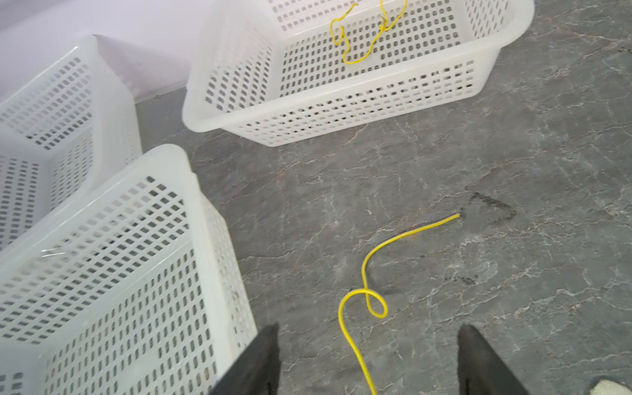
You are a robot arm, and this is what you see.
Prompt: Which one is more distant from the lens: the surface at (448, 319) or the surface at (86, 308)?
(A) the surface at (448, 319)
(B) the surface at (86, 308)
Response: (B) the surface at (86, 308)

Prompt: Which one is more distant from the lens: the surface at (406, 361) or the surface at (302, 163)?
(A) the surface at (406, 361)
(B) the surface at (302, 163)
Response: (B) the surface at (302, 163)

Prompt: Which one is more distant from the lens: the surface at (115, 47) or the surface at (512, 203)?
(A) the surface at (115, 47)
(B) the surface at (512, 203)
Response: (A) the surface at (115, 47)

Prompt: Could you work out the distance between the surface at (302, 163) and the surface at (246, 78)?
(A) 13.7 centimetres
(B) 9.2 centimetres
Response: (A) 13.7 centimetres

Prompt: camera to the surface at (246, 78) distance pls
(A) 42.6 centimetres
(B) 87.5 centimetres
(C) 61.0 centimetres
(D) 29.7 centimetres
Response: (A) 42.6 centimetres

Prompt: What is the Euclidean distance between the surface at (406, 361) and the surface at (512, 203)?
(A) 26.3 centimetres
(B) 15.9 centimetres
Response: (B) 15.9 centimetres

